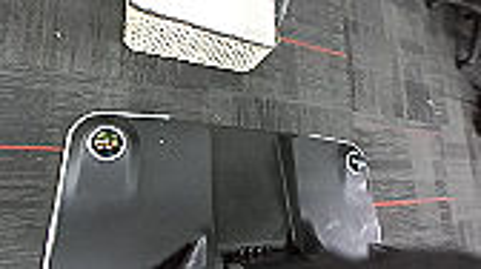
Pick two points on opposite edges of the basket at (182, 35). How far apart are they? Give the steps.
Physical size ≈ 40.2 cm
Edge pixels: (124, 35), (276, 35)
Apparent size = 276 - 124 = 152 px
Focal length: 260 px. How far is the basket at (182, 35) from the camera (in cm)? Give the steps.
Depth = focal length · physical size / apparent size = 260 · 40.2 / 152 = 68.8 cm
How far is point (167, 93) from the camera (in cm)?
73.9
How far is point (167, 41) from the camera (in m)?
0.67
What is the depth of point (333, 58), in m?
1.07
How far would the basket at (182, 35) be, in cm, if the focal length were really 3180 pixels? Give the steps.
Depth = focal length · physical size / apparent size = 3180 · 40.2 / 152 = 841.0 cm
